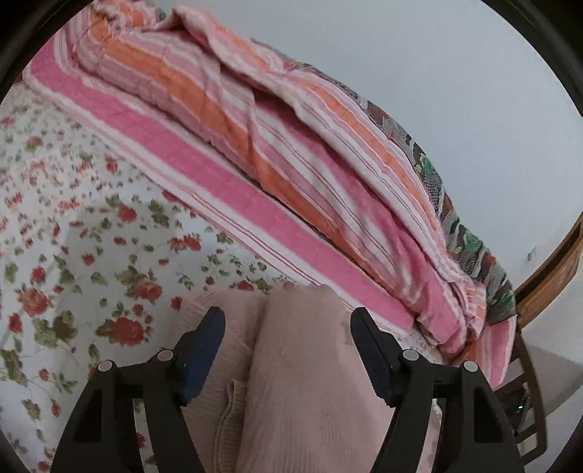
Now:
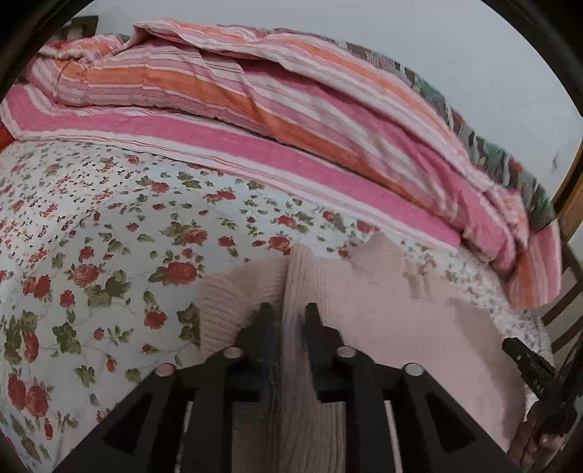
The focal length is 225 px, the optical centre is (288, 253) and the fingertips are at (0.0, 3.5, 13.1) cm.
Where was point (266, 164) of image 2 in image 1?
[241, 214]
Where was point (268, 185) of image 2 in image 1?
[237, 240]
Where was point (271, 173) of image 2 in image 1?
[244, 226]
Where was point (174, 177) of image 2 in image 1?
[145, 205]
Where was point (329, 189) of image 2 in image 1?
[297, 256]
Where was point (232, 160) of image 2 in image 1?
[209, 200]
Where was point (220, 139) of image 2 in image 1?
[205, 170]
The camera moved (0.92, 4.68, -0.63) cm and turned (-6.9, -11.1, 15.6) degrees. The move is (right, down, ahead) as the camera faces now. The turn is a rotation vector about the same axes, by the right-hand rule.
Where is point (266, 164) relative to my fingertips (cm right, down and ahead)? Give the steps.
Same point in image 1: (241, 214)
Lens distortion: too large to triangulate
Depth by eye: about 28.3 cm
Right of the camera: about -2.9 cm
Down from the camera: about -11.9 cm
From the fingertips = (right, down, depth) - fingertips = (-2.9, -11.9, 28.3) - (0.0, 3.5, 13.1) = (-2.9, -15.4, 15.2) cm
Between the fingers? no
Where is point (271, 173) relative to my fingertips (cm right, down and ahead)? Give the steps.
Same point in image 1: (244, 226)
Lens distortion: too large to triangulate
Depth by eye: about 27.8 cm
Right of the camera: about -2.1 cm
Down from the camera: about -10.4 cm
From the fingertips = (right, down, depth) - fingertips = (-2.1, -10.4, 27.8) - (0.0, 3.5, 13.1) = (-2.1, -13.9, 14.7) cm
Between the fingers? no
